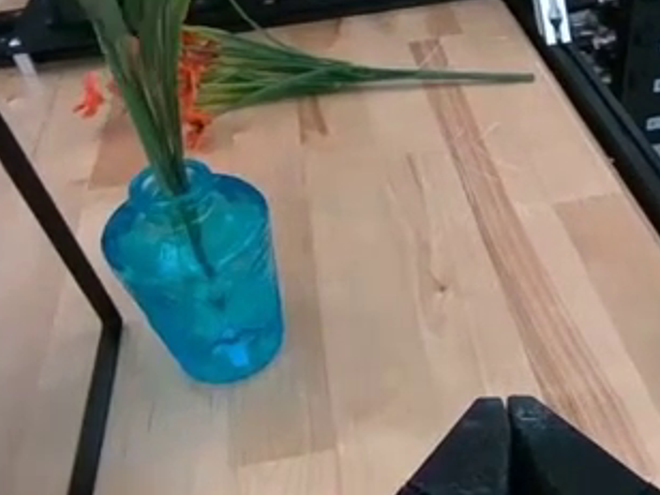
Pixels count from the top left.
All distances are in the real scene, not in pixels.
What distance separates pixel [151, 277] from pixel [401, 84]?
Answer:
Around 30.7 centimetres.
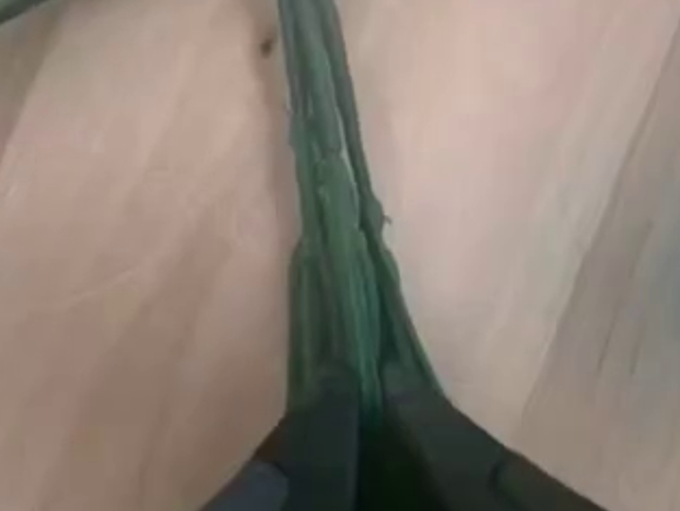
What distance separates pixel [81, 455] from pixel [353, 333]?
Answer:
Around 4.4 centimetres.
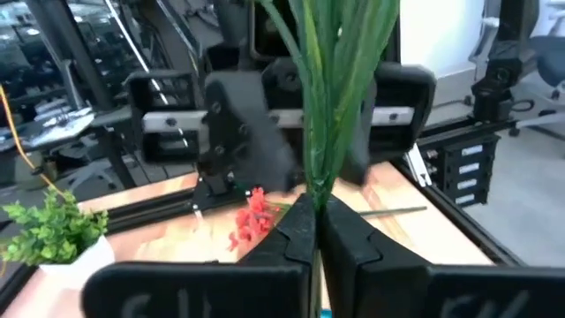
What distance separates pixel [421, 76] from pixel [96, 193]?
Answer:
Around 266.6 centimetres.
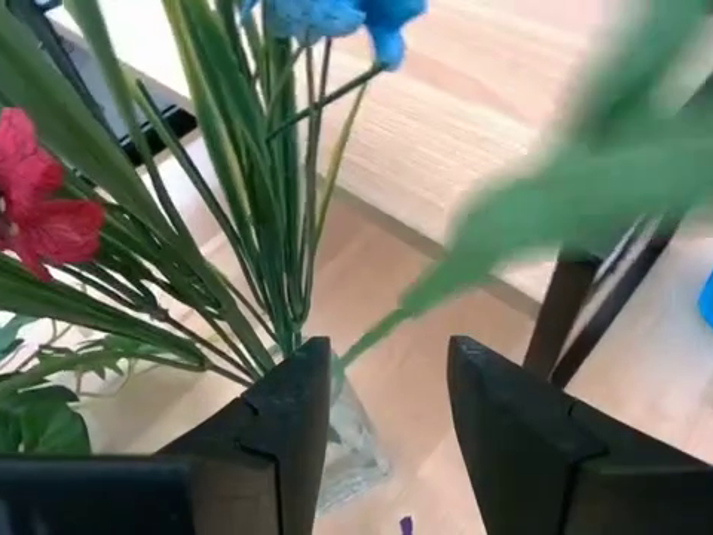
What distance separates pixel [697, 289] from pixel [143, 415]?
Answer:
Around 37.3 centimetres.
